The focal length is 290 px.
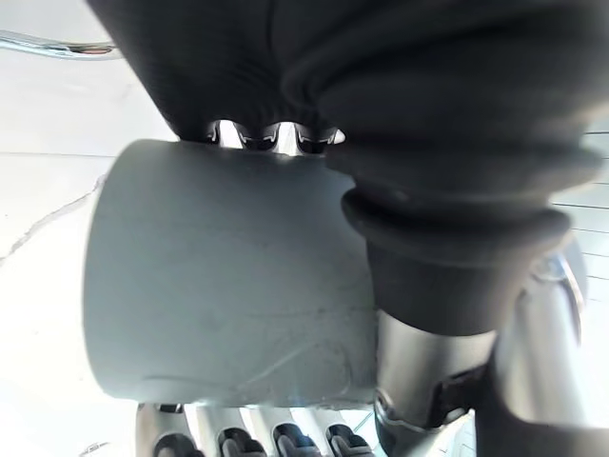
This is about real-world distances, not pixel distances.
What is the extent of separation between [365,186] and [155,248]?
61 mm

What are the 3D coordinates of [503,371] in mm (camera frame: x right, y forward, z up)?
(47, 71, -33)

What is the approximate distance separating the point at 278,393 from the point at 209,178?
0.227 ft

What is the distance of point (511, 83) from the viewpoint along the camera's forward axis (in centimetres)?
4.3

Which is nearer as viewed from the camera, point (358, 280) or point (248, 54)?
point (248, 54)

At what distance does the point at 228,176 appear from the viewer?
0.301 feet

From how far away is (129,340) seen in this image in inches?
3.15

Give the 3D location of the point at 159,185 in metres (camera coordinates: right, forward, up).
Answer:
(-0.047, 0.087, 0.016)

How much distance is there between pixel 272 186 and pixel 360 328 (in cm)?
5.1

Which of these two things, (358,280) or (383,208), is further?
(358,280)

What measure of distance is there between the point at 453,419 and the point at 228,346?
0.063 m

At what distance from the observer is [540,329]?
0.073 metres

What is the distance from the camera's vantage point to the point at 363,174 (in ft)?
0.197

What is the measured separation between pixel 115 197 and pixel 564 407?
128 mm

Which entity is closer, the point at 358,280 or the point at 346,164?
the point at 346,164

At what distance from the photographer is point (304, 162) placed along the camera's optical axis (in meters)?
0.098

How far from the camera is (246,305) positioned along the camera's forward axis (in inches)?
3.15

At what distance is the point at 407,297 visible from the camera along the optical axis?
6.5 centimetres

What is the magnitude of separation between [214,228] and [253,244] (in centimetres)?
1.3

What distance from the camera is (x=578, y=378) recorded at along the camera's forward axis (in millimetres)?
70

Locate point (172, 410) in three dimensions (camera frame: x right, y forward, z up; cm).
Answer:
(-5.5, 11.2, -6.8)
